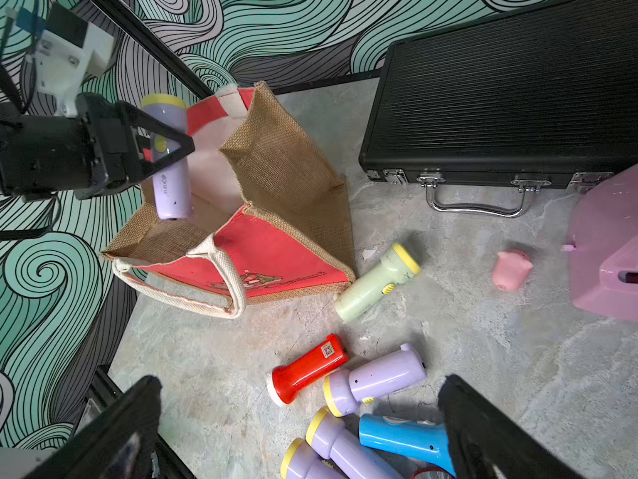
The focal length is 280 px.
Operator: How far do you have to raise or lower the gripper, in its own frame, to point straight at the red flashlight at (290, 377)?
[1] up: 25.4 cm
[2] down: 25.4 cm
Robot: 2
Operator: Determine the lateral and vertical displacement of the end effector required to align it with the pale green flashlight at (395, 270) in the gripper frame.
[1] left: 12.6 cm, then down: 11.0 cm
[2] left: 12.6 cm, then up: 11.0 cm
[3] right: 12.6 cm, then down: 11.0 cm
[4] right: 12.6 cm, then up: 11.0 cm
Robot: 3
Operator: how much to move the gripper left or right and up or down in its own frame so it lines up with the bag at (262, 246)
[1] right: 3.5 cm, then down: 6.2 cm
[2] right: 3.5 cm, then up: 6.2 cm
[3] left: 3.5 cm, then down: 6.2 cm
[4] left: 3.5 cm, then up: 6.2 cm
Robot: 3
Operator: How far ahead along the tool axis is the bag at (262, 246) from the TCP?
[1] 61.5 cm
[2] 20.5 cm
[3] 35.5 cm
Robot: 2
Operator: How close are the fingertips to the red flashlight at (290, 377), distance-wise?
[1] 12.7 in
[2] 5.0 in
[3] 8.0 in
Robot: 1
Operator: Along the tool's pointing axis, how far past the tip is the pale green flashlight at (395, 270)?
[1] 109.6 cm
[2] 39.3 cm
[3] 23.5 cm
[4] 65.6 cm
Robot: 3
